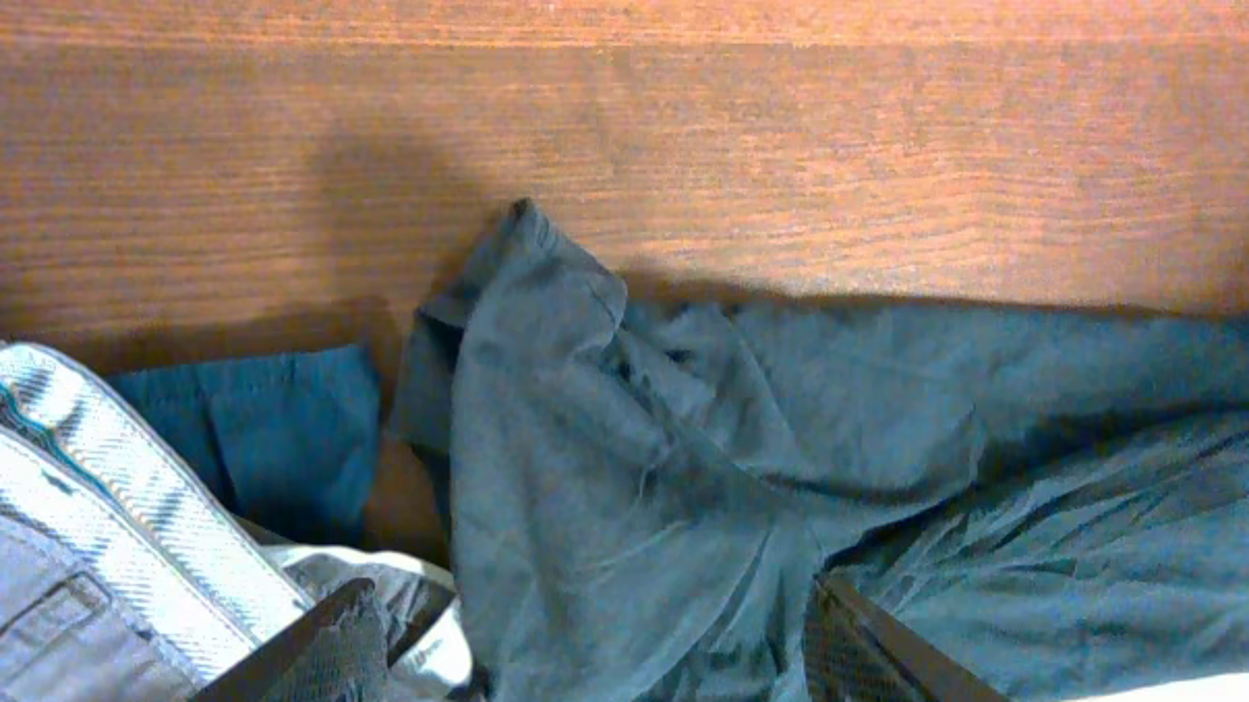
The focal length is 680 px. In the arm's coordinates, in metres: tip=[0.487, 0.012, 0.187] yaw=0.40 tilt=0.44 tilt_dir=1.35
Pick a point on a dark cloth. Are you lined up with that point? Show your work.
Dark cloth: pixel (268, 421)
Going straight down, the gripper lands at: (481, 417)
Gap right in the image ≈ -0.076 m
Gap up in the image ≈ 0.000 m
Image right, in the arm's axes = (cos(yaw), sin(yaw)) = (cos(0.40), sin(0.40)) = (0.921, 0.389)
Image up, in the arm's axes = (-sin(yaw), cos(yaw)) = (-0.389, 0.921)
Move = gap right × image right + gap up × image up = -0.076 × (0.921, 0.389) + 0.000 × (-0.389, 0.921) = (-0.070, -0.030) m
New position = tip + move = (0.487, 0.012) + (-0.070, -0.030) = (0.417, -0.018) m
Distance to move = √((-0.070)² + (-0.030)²) = 0.076 m
Lined up (within 0.02 m)? 0.076 ≥ 0.02, so no
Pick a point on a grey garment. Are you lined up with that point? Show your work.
Grey garment: pixel (61, 671)
Going straight down, the gripper lands at: (481, 417)
Gap right in the image ≈ -0.119 m
Gap up in the image ≈ -0.058 m
Image right, in the arm's axes = (cos(yaw), sin(yaw)) = (cos(0.40), sin(0.40)) = (0.921, 0.389)
Image up, in the arm's axes = (-sin(yaw), cos(yaw)) = (-0.389, 0.921)
Move = gap right × image right + gap up × image up = -0.119 × (0.921, 0.389) + (-0.058) × (-0.389, 0.921) = (-0.087, -0.100) m
New position = tip + move = (0.487, 0.012) + (-0.087, -0.100) = (0.400, -0.088) m
Distance to move = √((-0.087)² + (-0.100)²) = 0.133 m
Lined up (within 0.02 m)? 0.133 ≥ 0.02, so no
